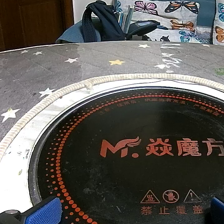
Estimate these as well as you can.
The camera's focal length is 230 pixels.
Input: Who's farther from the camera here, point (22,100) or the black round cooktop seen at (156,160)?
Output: point (22,100)
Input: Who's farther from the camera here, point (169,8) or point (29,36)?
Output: point (29,36)
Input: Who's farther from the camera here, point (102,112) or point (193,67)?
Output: point (193,67)
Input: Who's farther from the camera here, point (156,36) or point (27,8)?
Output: point (27,8)
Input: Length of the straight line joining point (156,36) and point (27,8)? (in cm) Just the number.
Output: 146.2
